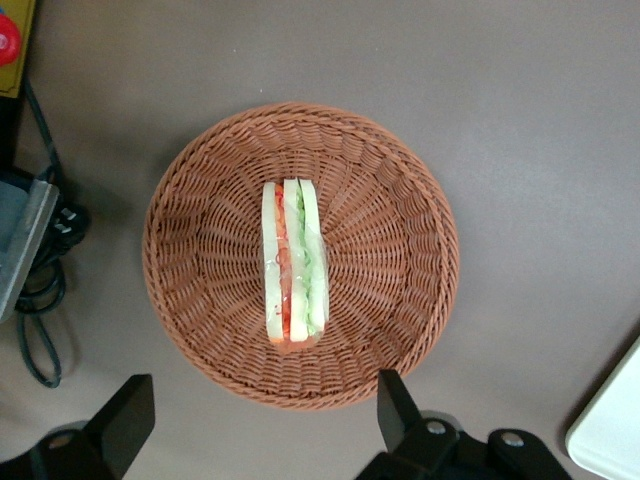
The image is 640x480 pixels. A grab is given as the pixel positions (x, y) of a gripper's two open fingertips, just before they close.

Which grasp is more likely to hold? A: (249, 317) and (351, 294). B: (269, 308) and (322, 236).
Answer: A

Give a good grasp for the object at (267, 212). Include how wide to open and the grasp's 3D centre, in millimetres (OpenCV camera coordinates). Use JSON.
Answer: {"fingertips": [[249, 278], [342, 267]], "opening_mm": 78, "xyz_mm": [-23, 23, 322]}

